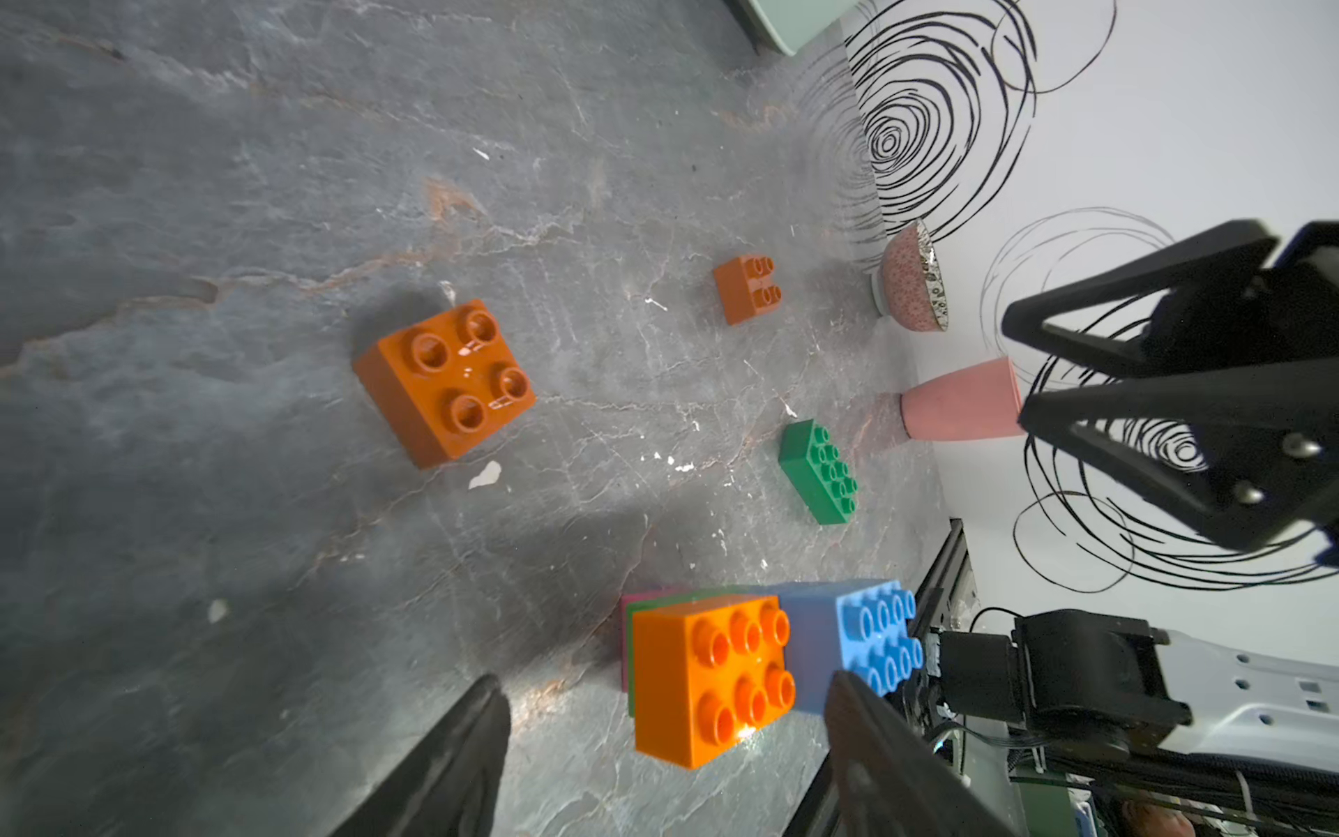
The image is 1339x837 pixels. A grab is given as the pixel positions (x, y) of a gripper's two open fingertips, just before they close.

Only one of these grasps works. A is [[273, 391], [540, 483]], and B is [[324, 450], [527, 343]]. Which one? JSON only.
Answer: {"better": "B", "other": "slips"}

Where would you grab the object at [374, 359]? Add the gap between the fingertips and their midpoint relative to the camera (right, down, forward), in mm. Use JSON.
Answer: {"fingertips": [[258, 420], [560, 372]], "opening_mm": 83, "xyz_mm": [-61, -9, 132]}

